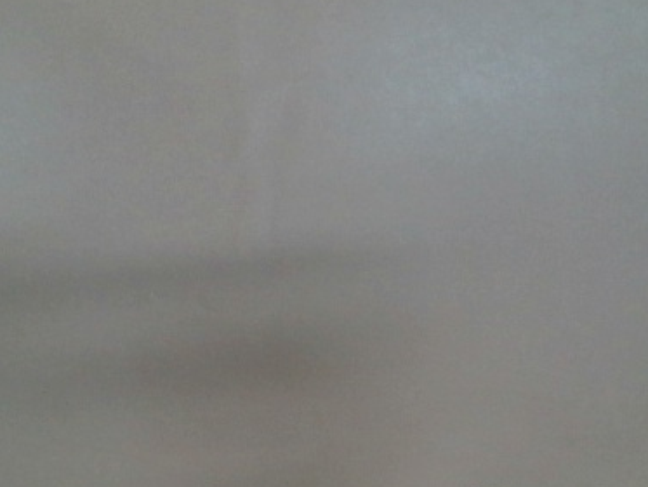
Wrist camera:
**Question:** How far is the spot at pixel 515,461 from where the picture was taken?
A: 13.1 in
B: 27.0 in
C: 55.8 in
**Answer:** B

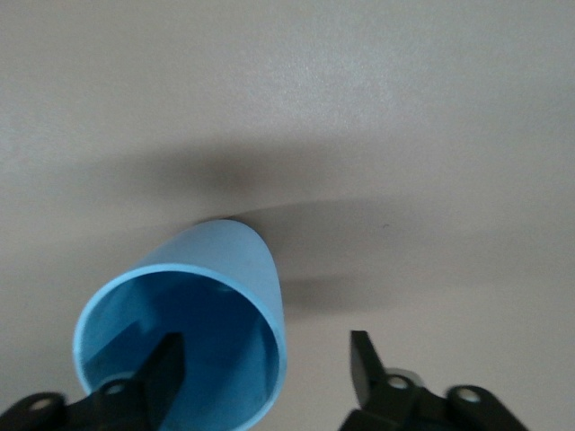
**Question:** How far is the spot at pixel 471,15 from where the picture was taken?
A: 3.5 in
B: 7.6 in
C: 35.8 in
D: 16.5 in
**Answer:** B

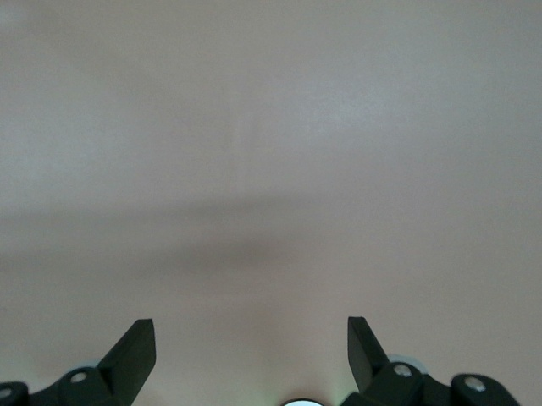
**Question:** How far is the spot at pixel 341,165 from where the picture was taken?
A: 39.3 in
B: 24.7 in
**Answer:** B

